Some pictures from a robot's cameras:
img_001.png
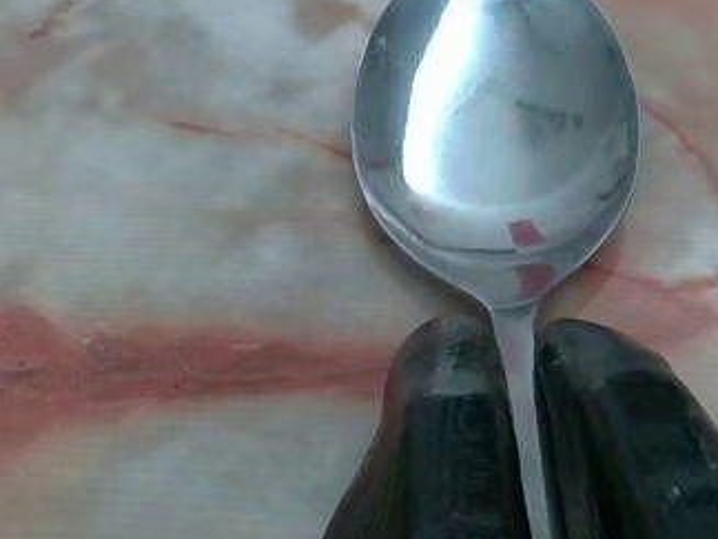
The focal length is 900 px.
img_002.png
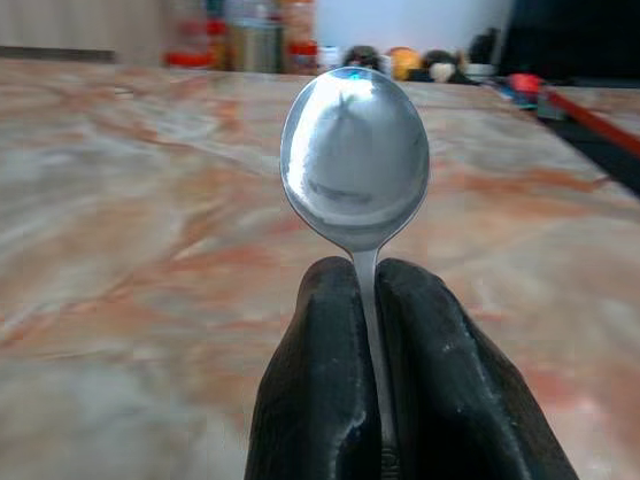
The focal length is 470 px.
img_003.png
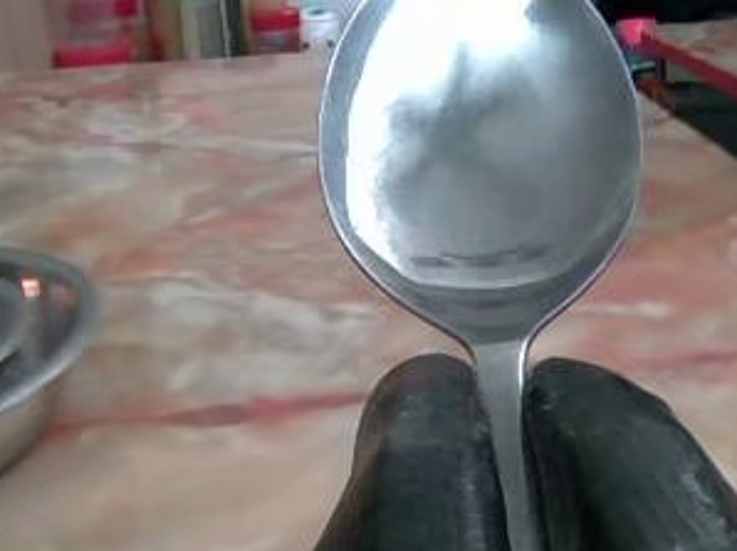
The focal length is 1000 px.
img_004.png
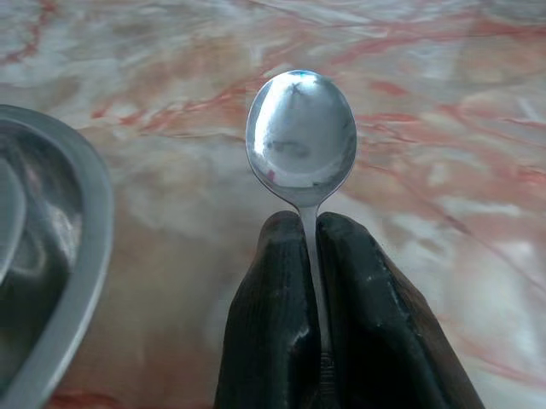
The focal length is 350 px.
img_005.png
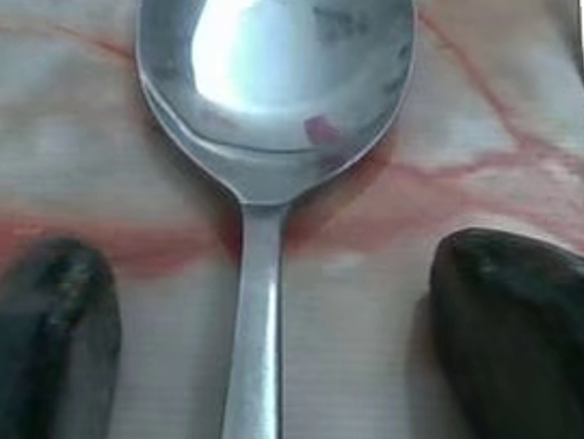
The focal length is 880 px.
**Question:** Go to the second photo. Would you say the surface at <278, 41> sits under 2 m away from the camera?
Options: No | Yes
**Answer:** Yes

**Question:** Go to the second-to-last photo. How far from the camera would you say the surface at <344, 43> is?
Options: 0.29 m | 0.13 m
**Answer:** 0.29 m

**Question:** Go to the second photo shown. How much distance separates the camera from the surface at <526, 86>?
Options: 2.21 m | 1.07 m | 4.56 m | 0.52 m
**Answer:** 1.07 m

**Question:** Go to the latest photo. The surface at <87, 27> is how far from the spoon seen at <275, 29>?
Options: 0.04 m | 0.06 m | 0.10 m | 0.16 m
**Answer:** 0.04 m

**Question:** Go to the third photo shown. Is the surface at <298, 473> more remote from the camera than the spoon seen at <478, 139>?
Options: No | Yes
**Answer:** Yes

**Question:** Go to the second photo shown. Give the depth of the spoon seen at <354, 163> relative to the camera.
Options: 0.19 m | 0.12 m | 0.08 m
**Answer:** 0.12 m

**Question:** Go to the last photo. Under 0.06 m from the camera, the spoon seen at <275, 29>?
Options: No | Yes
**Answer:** No

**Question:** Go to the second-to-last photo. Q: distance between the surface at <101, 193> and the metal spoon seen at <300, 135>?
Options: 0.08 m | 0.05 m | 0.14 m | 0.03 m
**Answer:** 0.08 m

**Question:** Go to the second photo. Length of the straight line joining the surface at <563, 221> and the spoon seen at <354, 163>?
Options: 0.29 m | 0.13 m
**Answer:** 0.29 m

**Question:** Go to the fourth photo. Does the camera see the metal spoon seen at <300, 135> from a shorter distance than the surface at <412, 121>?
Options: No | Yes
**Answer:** Yes

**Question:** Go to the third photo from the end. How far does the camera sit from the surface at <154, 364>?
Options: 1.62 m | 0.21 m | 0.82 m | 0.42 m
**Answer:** 0.42 m

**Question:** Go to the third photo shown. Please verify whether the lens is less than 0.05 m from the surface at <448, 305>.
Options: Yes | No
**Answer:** No

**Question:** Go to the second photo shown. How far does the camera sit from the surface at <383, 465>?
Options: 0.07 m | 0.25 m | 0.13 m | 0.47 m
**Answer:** 0.07 m

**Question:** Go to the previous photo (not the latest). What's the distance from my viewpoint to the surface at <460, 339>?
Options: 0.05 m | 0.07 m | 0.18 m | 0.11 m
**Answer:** 0.11 m

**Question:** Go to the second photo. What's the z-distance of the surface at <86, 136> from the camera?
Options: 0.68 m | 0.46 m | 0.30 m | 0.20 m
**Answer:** 0.46 m

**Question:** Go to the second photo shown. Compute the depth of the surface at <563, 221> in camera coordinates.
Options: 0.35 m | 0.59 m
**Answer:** 0.35 m

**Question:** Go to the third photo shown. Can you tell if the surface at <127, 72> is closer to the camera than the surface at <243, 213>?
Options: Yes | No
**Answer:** No

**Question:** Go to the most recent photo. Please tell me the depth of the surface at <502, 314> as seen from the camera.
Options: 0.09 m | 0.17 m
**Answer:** 0.09 m

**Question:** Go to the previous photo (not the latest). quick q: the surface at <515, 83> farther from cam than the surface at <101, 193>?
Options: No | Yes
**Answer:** Yes

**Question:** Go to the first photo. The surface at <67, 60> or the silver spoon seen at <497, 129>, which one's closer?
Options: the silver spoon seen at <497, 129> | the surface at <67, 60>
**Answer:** the silver spoon seen at <497, 129>

